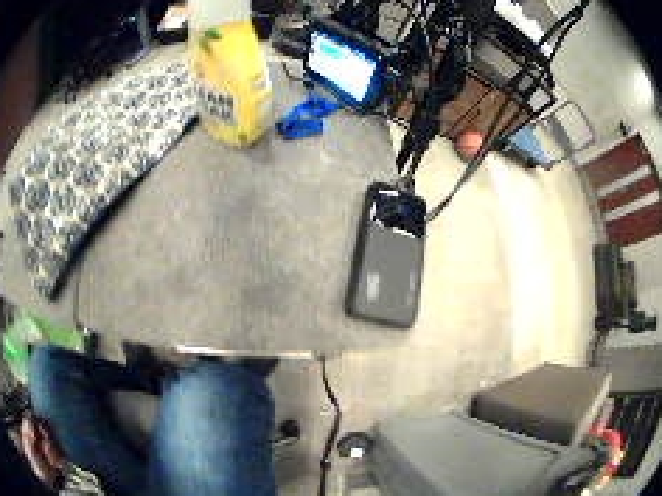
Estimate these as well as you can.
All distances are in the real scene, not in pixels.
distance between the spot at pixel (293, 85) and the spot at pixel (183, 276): 30.8 cm
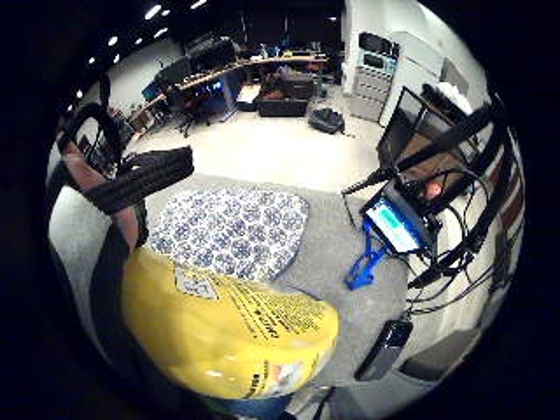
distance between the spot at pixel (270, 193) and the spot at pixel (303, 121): 148.2 cm
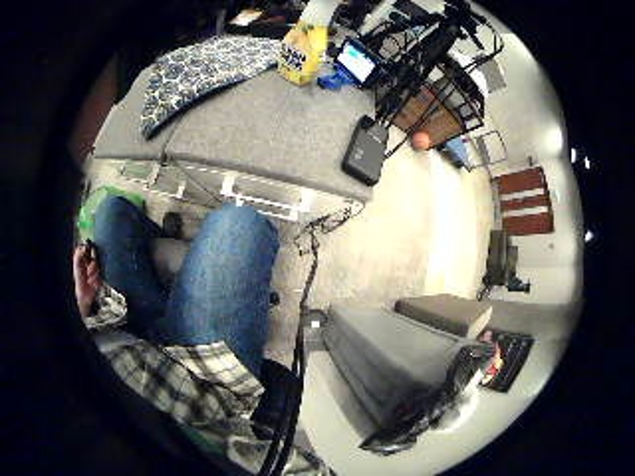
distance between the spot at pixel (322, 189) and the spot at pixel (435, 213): 136.3 cm
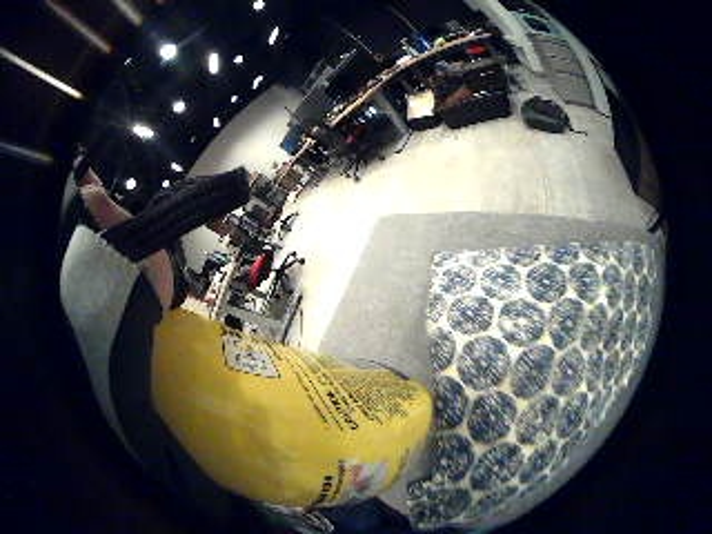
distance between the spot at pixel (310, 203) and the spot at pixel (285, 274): 149.1 cm
